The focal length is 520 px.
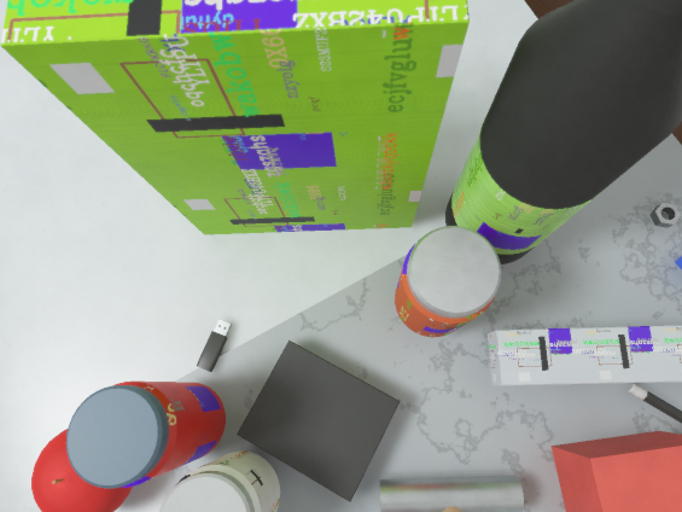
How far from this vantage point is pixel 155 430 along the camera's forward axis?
31.4 cm

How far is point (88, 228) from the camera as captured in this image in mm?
505

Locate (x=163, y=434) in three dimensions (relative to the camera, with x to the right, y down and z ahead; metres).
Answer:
(-0.108, 0.108, 0.318)

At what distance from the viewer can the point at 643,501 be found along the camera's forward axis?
35.1cm

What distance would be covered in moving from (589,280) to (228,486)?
1.136ft

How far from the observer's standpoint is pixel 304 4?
216 millimetres

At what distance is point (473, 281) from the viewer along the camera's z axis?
13.40 inches

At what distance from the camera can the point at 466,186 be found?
38.6cm

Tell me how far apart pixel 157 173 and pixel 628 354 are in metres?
0.384

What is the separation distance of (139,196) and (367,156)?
0.278 m

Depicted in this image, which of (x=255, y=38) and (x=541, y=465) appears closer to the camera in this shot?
(x=255, y=38)

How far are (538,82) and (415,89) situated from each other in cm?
5.8

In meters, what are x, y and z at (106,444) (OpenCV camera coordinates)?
(-0.140, 0.113, 0.314)

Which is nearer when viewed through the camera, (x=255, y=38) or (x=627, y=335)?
(x=255, y=38)

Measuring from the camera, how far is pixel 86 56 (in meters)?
0.228

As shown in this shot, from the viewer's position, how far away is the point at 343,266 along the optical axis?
48.3 cm

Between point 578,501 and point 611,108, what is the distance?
11.93 inches

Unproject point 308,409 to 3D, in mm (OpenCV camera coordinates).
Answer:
(-26, 125, 425)

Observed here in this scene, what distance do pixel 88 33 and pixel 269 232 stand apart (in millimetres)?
287

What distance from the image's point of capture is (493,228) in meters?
0.388
